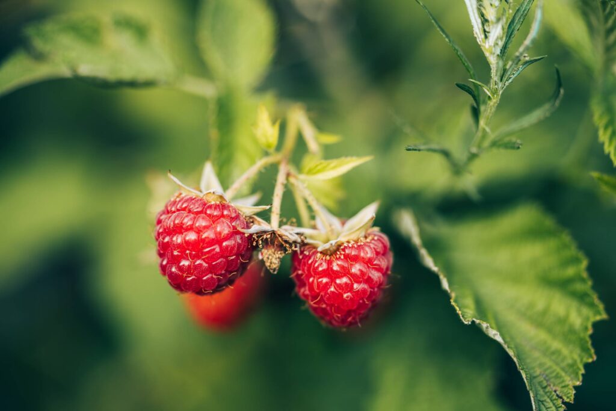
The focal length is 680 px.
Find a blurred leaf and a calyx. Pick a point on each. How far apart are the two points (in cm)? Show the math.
Blurred leaf: at (103, 49), depth ≈ 15.7 cm
Calyx: at (218, 192), depth ≈ 12.8 cm
Offset in the image plane ≈ 4.6 cm
Depth offset = 15.7 - 12.8 = 2.9 cm
Total distance = √(offset in the image plane² + depth offset²) = √(4.6² + 2.9²) = 5.4 cm
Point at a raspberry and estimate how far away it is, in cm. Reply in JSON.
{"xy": [201, 244], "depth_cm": 12.4}
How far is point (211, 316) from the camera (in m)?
0.18
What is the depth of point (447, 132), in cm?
16.8
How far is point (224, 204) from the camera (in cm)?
12.7
